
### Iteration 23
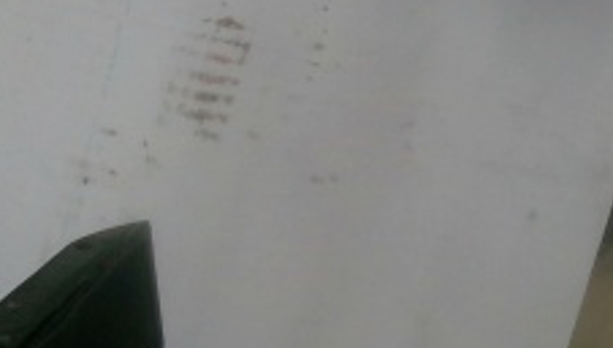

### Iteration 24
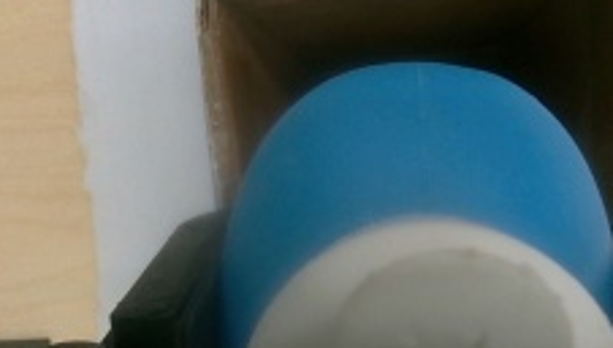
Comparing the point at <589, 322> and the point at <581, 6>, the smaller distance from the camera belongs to the point at <589, 322>.
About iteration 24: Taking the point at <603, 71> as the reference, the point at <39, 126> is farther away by 20.7cm.
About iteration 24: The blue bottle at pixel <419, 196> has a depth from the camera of 7.0cm.
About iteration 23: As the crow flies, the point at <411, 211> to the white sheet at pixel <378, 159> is 3.4cm.
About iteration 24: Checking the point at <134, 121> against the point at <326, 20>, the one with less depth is the point at <326, 20>.
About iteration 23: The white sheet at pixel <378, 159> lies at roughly 33.3cm from the camera.
